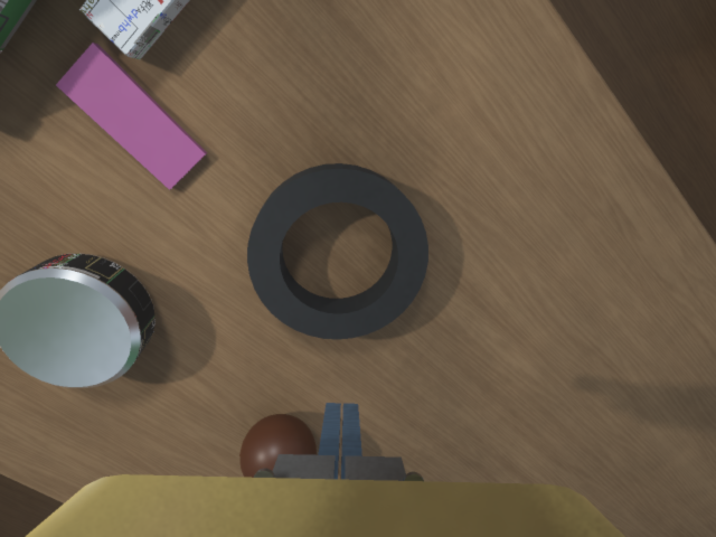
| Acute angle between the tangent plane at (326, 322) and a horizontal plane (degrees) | 0 |
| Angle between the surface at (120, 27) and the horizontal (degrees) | 0 |
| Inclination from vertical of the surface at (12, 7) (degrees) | 13 |
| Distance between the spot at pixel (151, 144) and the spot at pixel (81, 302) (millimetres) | 103 |
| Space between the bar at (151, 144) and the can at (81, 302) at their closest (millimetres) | 63 |
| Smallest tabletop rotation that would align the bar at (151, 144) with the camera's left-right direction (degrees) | 49 |
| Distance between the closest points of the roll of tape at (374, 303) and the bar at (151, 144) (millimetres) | 45 |
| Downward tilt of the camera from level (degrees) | 68 |
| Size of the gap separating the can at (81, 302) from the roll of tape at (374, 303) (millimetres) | 74 |
